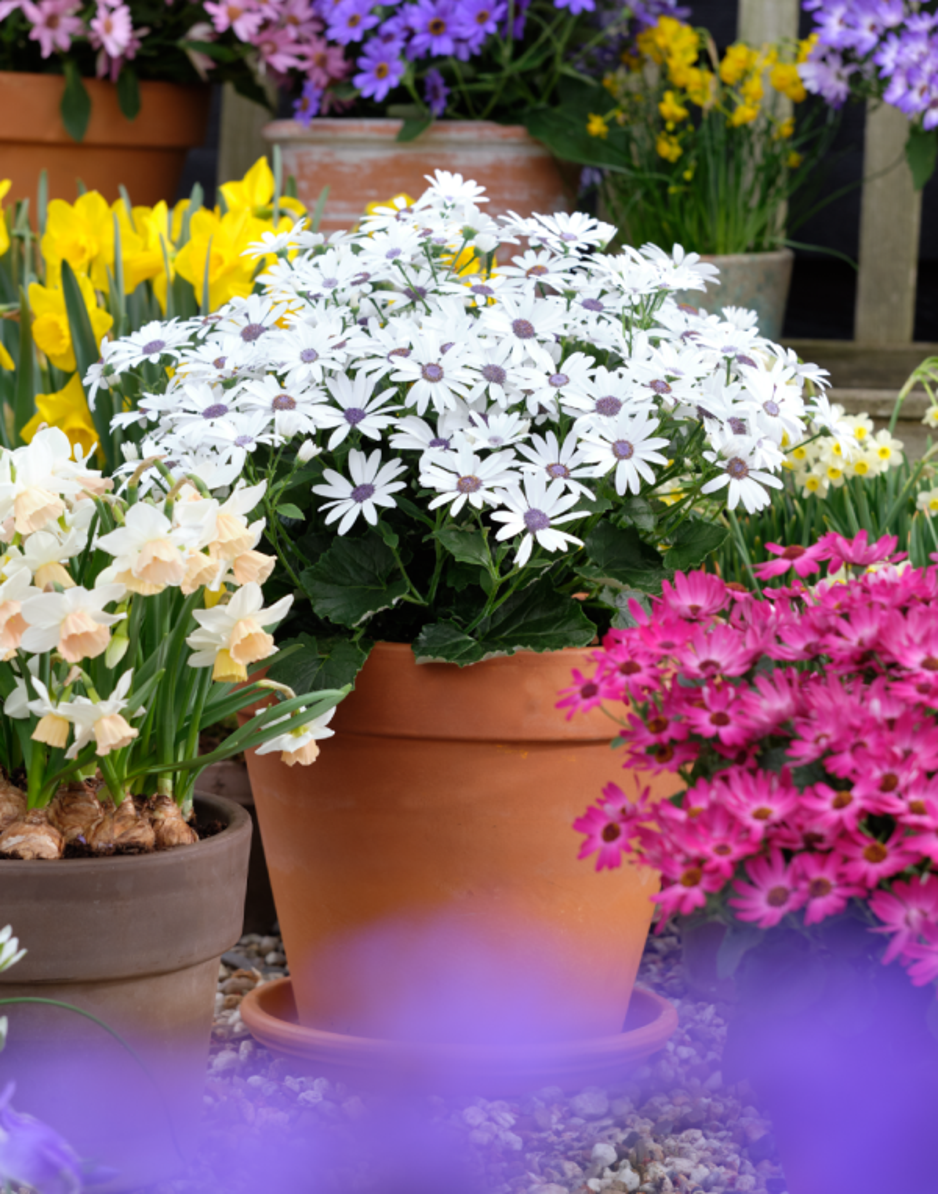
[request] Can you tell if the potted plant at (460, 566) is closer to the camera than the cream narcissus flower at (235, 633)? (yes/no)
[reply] no
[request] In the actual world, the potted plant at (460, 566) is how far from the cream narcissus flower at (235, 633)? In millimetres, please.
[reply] 183 mm
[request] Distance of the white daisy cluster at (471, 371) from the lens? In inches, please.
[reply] 42.2 in
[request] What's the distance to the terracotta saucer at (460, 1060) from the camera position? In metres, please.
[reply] 1.108 m
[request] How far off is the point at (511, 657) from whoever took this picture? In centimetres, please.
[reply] 109.0 cm
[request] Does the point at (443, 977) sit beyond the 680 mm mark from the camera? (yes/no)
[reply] yes
